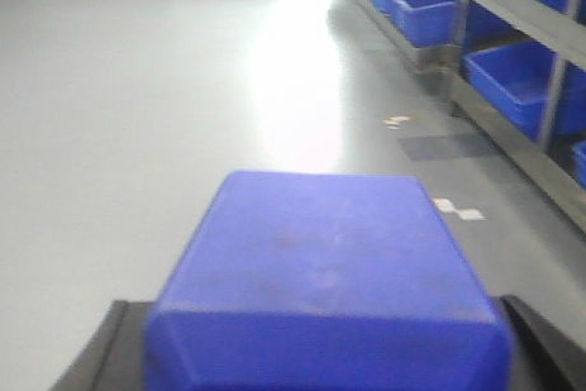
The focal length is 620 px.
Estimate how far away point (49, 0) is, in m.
3.697
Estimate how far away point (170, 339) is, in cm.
7.4
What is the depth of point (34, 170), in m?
2.029
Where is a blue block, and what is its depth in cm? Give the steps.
Position in the image: (328, 335)
Edge pixels: (146, 333), (508, 333)
Span in pixels = 508 - 146 = 362 px
Real span ≈ 4.4 cm
Depth = focal length * real span / span in pixels = 620 * 4.4 / 362 = 7.5 cm
